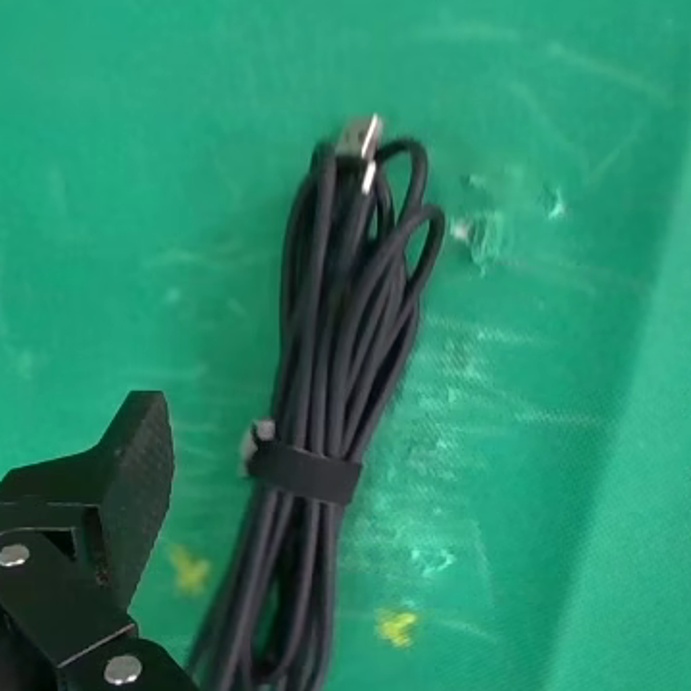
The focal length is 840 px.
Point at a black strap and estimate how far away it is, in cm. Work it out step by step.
Pixel: (295, 472)
Edge pixels: (251, 457), (355, 487)
Size in pixels = √((355 - 251)² + (487 - 457)²) = 108 px
True size ≈ 2.8 cm
Distance = focal length × true size / size in pixels = 840 × 2.8 / 108 = 21.8 cm
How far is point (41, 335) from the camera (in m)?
0.244
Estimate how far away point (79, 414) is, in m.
0.246
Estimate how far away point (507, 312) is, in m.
0.235
